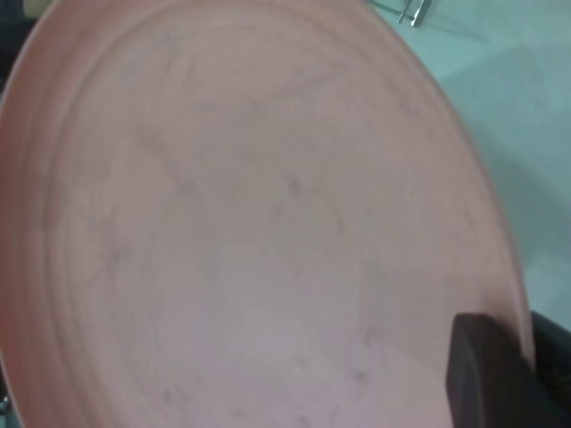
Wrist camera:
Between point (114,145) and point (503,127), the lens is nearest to point (114,145).
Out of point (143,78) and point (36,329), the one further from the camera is point (36,329).
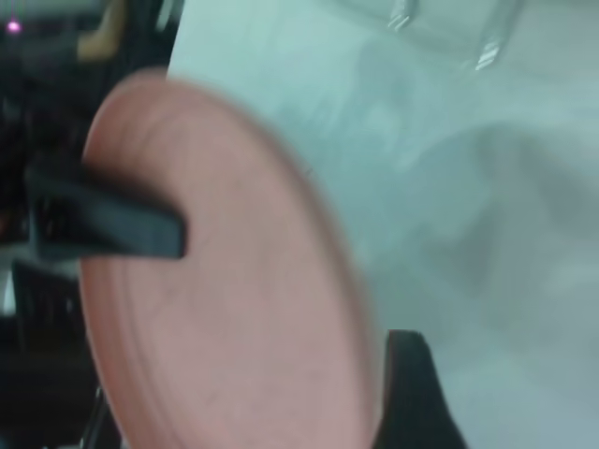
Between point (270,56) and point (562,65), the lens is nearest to point (562,65).
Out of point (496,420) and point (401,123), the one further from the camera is point (401,123).
